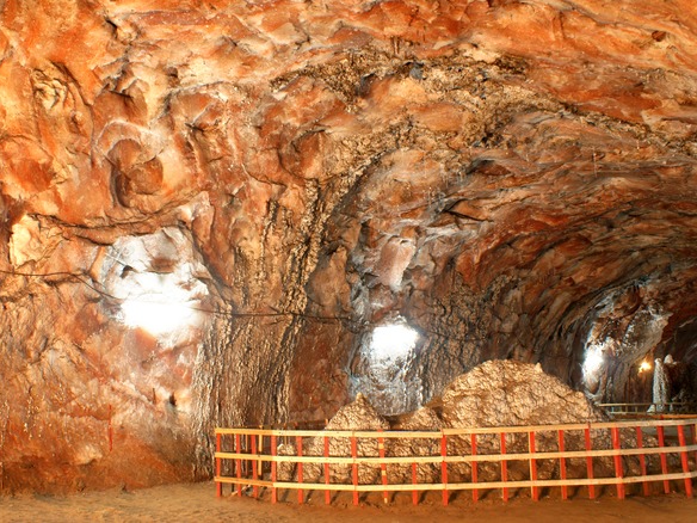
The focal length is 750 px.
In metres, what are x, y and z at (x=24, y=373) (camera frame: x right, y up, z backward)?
(-4.34, -1.50, -9.77)

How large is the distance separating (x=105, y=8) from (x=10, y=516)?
590 cm

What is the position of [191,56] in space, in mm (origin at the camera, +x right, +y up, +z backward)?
(-2033, 2653, -9566)

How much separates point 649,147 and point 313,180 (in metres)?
5.40

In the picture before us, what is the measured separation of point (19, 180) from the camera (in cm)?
983

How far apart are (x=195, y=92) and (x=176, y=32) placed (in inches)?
57.7

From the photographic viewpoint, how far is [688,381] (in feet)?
78.2

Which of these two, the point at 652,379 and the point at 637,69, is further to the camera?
the point at 652,379

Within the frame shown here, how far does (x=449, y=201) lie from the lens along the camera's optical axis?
49.6 ft

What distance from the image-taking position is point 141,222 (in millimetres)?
10911

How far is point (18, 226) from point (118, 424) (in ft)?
10.2

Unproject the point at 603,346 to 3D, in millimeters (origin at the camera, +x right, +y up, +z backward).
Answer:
(9108, -3058, -27356)

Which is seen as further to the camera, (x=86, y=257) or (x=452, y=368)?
(x=452, y=368)

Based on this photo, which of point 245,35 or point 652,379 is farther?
point 652,379

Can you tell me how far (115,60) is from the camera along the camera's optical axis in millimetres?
9436

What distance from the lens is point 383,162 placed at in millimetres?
13038

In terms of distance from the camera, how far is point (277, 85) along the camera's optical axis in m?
10.4

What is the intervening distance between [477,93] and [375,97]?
1.46 metres

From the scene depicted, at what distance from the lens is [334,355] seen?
1506cm

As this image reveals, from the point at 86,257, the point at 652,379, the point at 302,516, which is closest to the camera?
the point at 302,516

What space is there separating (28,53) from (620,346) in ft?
79.2

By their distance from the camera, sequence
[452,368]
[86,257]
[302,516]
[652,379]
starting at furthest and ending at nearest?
[652,379] > [452,368] > [86,257] > [302,516]

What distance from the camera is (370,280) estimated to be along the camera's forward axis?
1596 centimetres
